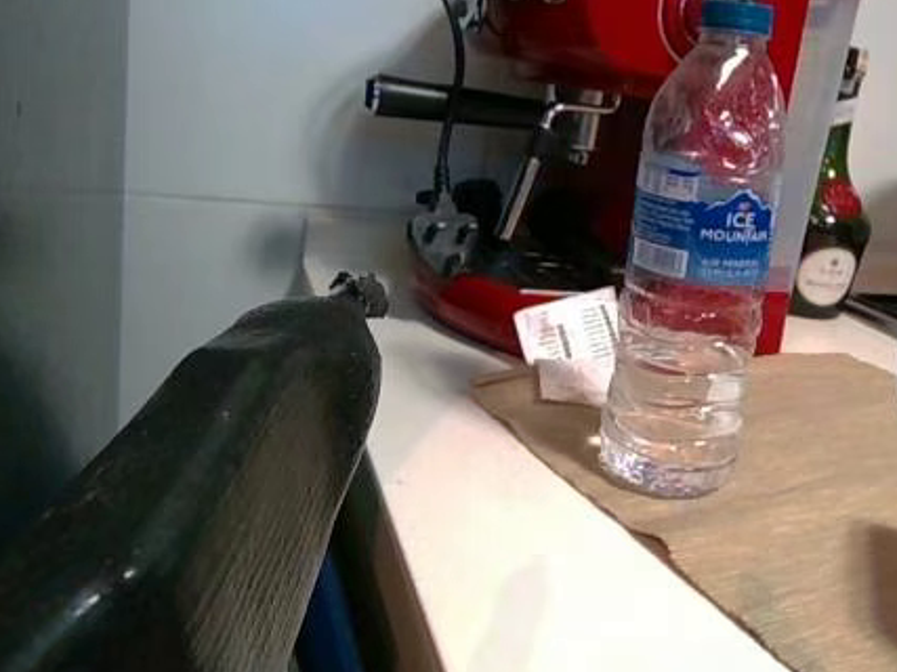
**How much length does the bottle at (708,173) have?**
8.5 inches

